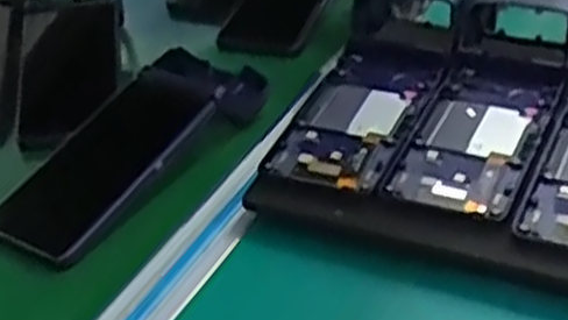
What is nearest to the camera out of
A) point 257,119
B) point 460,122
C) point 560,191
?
point 560,191

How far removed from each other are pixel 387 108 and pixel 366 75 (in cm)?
4.7

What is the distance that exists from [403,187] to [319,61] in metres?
0.258

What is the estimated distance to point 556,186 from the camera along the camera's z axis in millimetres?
543

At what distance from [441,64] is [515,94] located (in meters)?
0.060

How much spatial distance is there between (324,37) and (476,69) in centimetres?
19.5

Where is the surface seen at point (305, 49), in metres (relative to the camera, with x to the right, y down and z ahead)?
(0.019, -0.097, 0.790)

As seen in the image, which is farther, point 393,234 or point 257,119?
point 257,119

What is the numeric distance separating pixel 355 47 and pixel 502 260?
0.789 ft

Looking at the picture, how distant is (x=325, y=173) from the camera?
1.886 ft

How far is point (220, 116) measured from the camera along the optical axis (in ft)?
2.184

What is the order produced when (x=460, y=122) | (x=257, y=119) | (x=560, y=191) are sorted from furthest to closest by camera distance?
(x=257, y=119), (x=460, y=122), (x=560, y=191)

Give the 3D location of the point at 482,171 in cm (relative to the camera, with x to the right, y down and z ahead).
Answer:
(12.4, 0.7, 56.2)

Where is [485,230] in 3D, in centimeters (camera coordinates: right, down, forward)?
(11.6, 4.1, 51.5)

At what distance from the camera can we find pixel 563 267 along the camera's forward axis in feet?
1.617

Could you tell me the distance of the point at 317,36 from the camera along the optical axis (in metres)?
0.805

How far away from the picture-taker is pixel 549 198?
53.4cm

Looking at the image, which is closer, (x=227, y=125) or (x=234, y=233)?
(x=234, y=233)

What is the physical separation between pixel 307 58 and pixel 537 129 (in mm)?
253

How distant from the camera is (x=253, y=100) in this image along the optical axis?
666 mm

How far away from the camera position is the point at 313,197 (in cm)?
56.6

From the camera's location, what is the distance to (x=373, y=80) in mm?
659

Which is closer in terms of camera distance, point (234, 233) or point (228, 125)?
point (234, 233)
